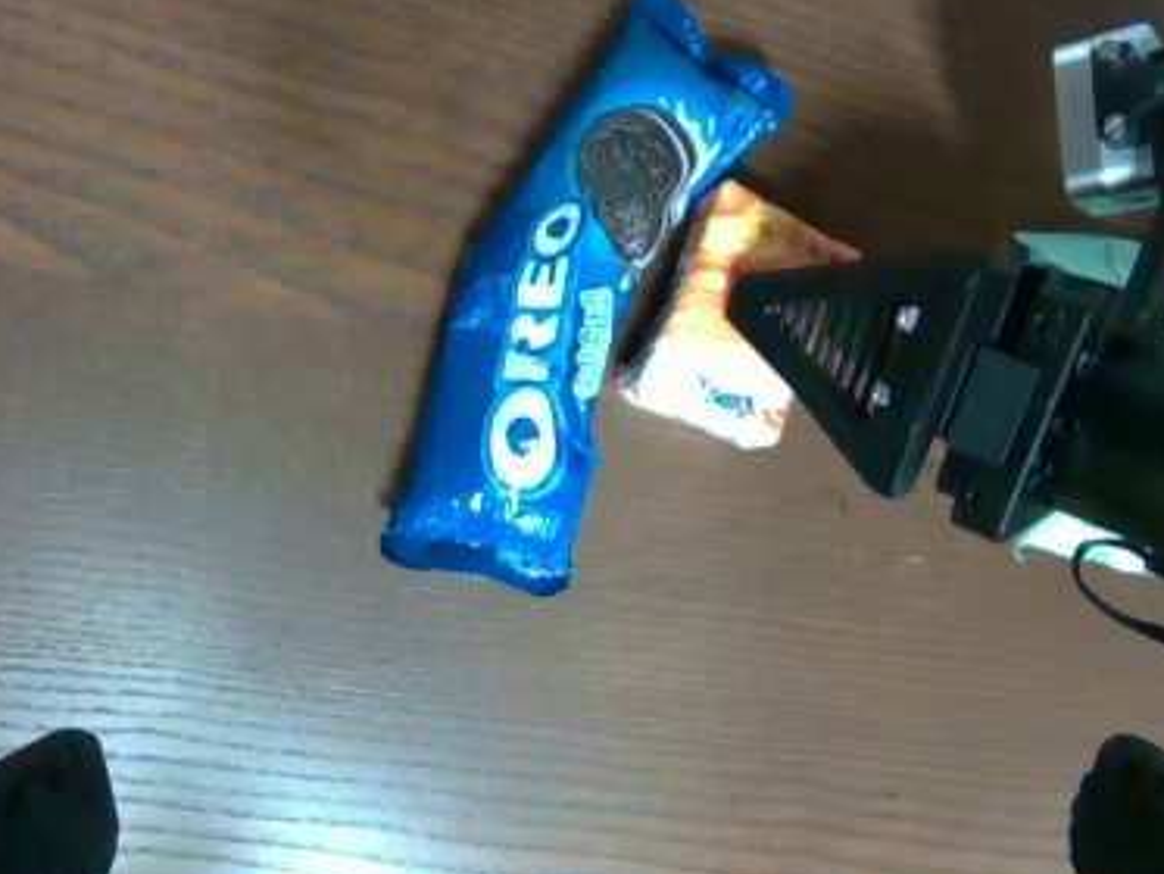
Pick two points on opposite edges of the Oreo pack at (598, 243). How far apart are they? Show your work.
Actual span ~ 18.5 cm
Edges: (445, 570), (697, 33)
Span in the image = sqrt((697 - 445)**2 + (570 - 33)**2) = 593 px
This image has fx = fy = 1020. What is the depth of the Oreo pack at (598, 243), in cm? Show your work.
Distance = focal length * actual span / span in the image = 1020 * 18.5 / 593 = 31.8 cm
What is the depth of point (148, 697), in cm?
30.6
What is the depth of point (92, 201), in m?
0.290
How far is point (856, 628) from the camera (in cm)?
37.2
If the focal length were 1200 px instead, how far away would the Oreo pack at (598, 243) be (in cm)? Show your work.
Distance = focal length * actual span / span in the image = 1200 * 18.5 / 593 = 37.4 cm
